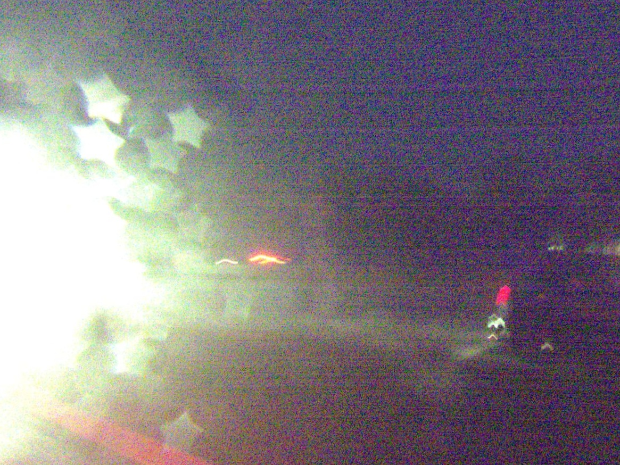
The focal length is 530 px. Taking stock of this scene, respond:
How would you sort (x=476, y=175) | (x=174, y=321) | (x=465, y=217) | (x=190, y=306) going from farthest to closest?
(x=476, y=175), (x=465, y=217), (x=190, y=306), (x=174, y=321)

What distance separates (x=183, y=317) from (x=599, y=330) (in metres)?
8.69

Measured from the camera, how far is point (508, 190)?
59.4m

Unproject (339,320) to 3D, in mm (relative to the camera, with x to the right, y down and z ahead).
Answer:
(586, 1706, 10624)

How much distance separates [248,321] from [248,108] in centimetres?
918

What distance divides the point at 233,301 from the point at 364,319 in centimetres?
530

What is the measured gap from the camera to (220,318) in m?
11.5

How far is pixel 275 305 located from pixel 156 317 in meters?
3.20

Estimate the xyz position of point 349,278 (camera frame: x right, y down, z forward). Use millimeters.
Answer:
(1398, 1571, 18633)

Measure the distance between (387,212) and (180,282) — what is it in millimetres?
51175

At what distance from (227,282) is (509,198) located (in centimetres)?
4538

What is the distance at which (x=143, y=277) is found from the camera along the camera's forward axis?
90.6 feet

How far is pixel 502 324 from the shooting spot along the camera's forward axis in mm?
6572

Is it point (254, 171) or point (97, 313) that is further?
point (97, 313)

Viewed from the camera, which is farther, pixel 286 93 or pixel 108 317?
pixel 108 317

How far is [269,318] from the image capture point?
438 inches

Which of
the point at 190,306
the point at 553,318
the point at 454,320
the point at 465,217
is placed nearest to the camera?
the point at 553,318

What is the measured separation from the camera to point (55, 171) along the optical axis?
3.35 meters

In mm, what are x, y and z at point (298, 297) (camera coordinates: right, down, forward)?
(-330, 1898, 16027)

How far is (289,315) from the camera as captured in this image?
445 inches

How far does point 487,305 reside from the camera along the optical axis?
673cm

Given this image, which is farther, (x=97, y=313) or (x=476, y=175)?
(x=476, y=175)

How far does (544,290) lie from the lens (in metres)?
6.29
